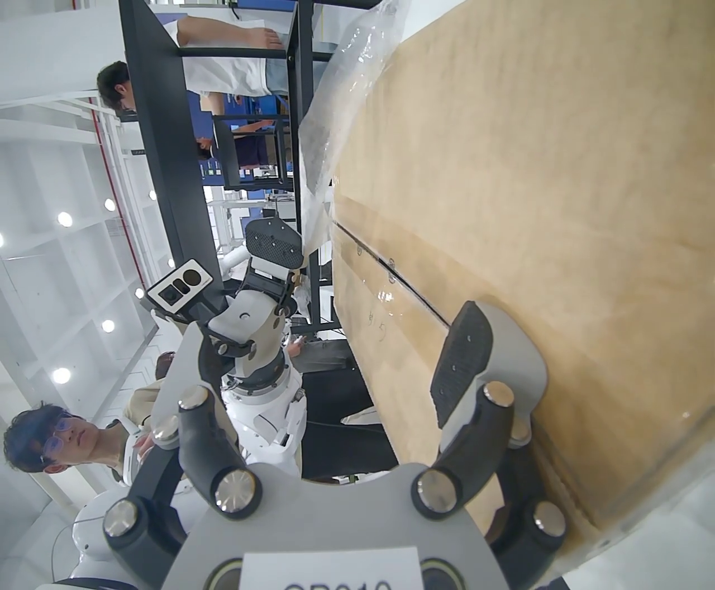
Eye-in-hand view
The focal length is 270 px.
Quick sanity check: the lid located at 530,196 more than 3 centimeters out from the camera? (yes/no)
Yes.
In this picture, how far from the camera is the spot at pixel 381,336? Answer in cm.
The camera is 21.3 centimeters from the spot at pixel 381,336.
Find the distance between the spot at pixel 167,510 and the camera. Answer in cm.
6.3 centimeters from the camera.
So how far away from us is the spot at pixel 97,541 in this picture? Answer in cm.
About 32.5 centimeters from the camera.
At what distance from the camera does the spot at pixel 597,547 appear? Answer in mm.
About 63 millimeters.
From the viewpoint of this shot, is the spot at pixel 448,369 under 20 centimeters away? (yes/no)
Yes.
